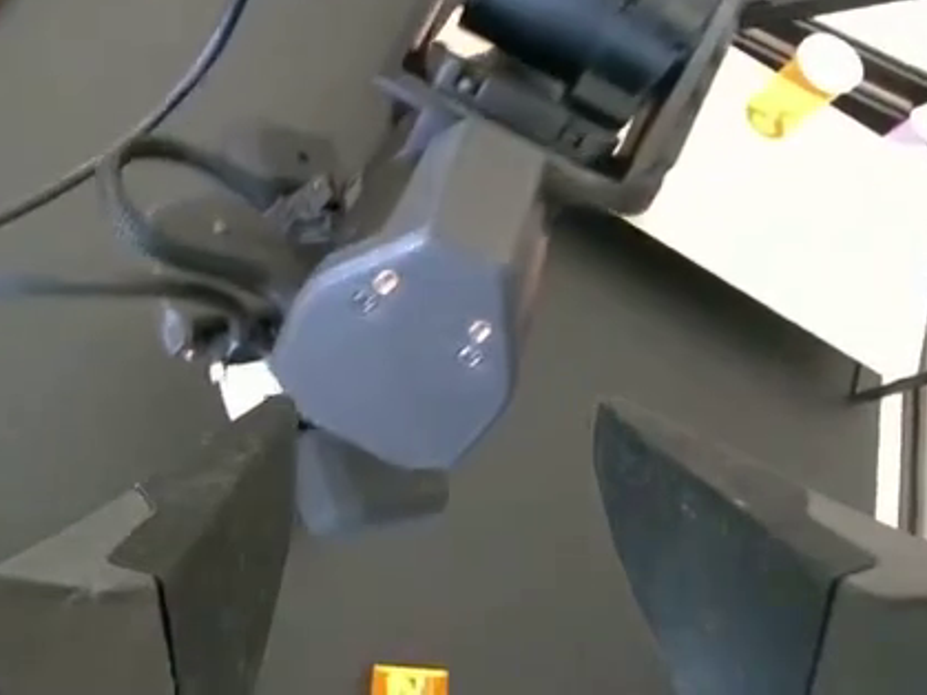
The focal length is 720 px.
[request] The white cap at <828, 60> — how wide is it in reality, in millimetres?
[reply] 46 millimetres
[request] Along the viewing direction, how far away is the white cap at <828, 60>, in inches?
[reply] 19.1 inches
